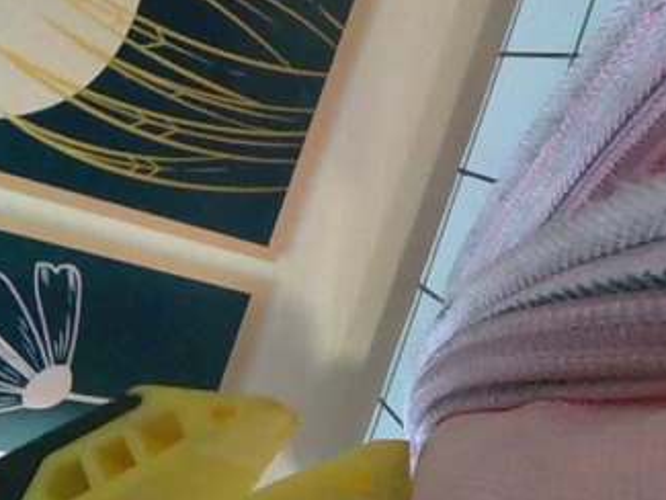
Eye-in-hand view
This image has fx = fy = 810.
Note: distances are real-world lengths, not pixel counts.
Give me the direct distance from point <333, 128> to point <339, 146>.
1.7 centimetres
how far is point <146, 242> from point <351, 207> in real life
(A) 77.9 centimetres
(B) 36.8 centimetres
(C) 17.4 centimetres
(C) 17.4 centimetres
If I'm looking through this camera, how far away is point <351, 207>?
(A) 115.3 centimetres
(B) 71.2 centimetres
(B) 71.2 centimetres
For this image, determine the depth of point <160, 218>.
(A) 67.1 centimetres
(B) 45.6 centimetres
(A) 67.1 centimetres
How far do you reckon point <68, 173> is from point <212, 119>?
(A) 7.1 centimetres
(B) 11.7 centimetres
(B) 11.7 centimetres
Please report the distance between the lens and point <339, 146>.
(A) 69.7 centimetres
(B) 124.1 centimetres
(A) 69.7 centimetres
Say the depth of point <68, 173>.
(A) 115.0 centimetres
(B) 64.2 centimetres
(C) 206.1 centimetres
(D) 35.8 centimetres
(B) 64.2 centimetres
